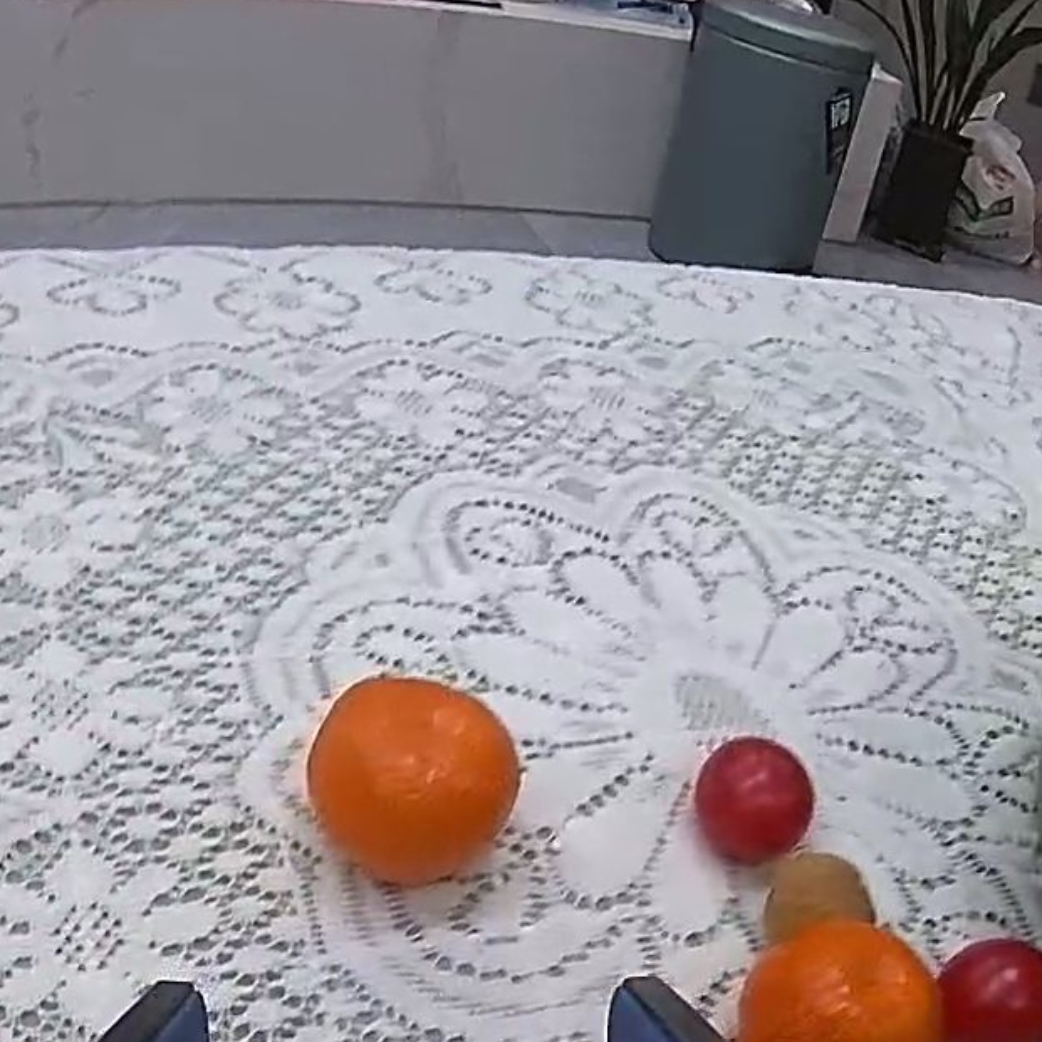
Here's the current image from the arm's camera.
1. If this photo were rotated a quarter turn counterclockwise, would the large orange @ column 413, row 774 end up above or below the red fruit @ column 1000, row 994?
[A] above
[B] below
[B]
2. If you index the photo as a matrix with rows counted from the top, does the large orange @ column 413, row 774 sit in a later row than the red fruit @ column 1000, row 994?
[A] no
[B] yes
[A]
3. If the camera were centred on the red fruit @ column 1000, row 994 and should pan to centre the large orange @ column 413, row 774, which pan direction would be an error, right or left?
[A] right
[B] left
[A]
